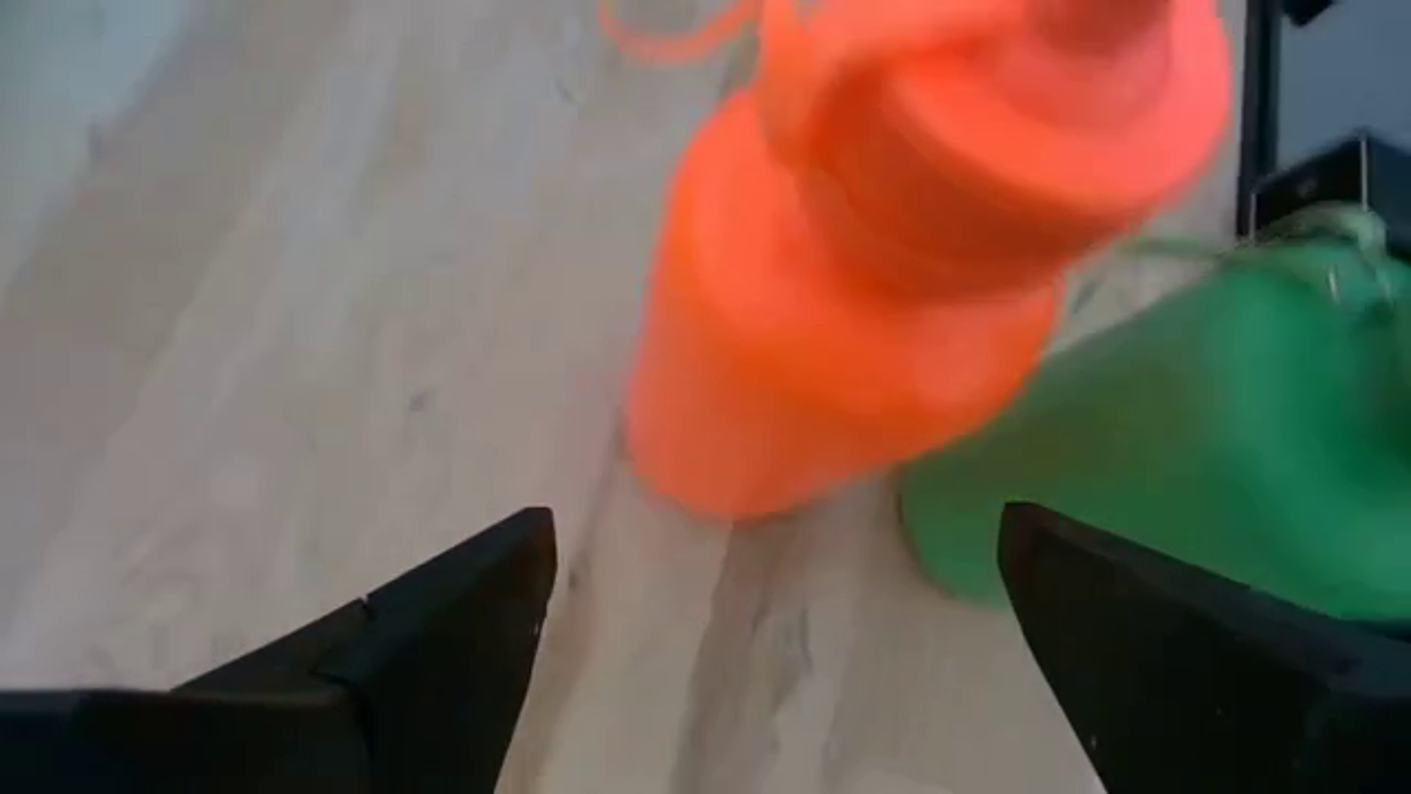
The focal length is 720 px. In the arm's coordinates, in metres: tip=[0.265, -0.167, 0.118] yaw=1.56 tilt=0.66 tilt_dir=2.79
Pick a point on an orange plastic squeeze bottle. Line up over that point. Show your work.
Orange plastic squeeze bottle: at (953, 135)
Spot straight below the gripper: (649, 566)
Offset right in the picture ≈ 0.006 m
Offset up in the picture ≈ 0.038 m
Picture right, in the arm's axes = (cos(yaw), sin(yaw)) = (cos(1.56), sin(1.56)) = (0.011, 1.000)
Picture up, in the arm's axes = (-sin(yaw), cos(yaw)) = (-1.000, 0.011)
Move = offset right · picture right + offset up · picture up = 0.006 · (0.011, 1.000) + 0.038 · (-1.000, 0.011) = (-0.038, 0.006) m
New position = tip + move = (0.265, -0.167) + (-0.038, 0.006) = (0.227, -0.161) m
Length of the move = √((-0.038)² + 0.006²) = 0.038 m
Lined up before moving (within 0.02 m)? 0.038 ≥ 0.02, so no
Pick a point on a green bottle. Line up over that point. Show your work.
Green bottle: at (1207, 431)
Spot straight below the gripper: (649, 566)
Offset right in the picture ≈ 0.087 m
Offset up in the picture ≈ 0.020 m
Picture right, in the arm's axes = (cos(yaw), sin(yaw)) = (cos(1.56), sin(1.56)) = (0.011, 1.000)
Picture up, in the arm's axes = (-sin(yaw), cos(yaw)) = (-1.000, 0.011)
Move = offset right · picture right + offset up · picture up = 0.087 · (0.011, 1.000) + 0.020 · (-1.000, 0.011) = (-0.019, 0.087) m
New position = tip + move = (0.265, -0.167) + (-0.019, 0.087) = (0.246, -0.080) m
Length of the move = √((-0.019)² + 0.087²) = 0.089 m
Lined up before moving (within 0.02 m)? 0.089 ≥ 0.02, so no
